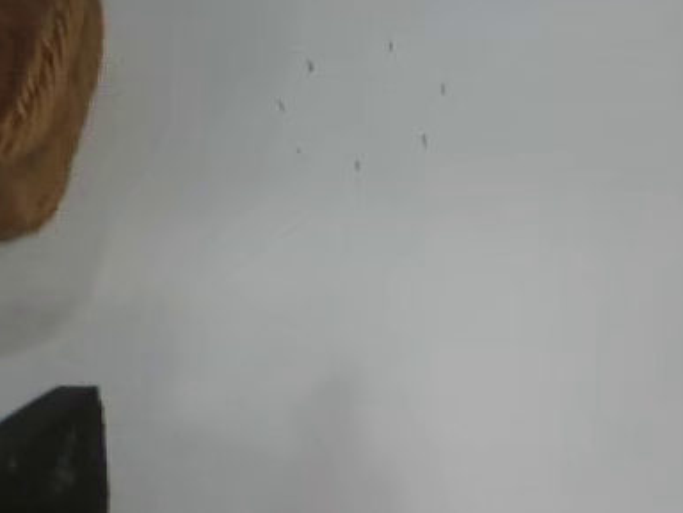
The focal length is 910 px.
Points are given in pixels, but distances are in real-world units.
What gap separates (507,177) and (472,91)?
59 millimetres

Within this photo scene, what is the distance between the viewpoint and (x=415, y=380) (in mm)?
381

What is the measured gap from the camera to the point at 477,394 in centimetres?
37.4

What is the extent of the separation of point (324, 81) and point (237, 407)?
18.6cm

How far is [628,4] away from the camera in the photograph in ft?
1.613

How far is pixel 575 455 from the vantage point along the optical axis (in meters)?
0.356

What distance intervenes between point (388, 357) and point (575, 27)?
0.728ft

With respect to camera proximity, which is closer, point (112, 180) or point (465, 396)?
point (465, 396)

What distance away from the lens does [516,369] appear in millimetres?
378

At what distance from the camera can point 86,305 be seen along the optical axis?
0.421 meters

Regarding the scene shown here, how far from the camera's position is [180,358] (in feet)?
1.313

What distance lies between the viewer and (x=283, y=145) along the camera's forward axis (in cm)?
46.1

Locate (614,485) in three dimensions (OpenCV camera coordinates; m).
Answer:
(0.105, 0.088, 0.347)

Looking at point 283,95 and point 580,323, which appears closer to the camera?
point 580,323

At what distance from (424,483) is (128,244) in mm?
179

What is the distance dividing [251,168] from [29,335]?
0.411 ft

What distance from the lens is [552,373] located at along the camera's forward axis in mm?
375

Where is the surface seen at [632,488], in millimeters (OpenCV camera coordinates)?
(111, 89, 346)

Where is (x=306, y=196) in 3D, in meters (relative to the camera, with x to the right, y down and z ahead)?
(-0.017, -0.029, 0.442)

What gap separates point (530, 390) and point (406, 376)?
0.170ft

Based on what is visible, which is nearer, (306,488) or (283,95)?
(306,488)
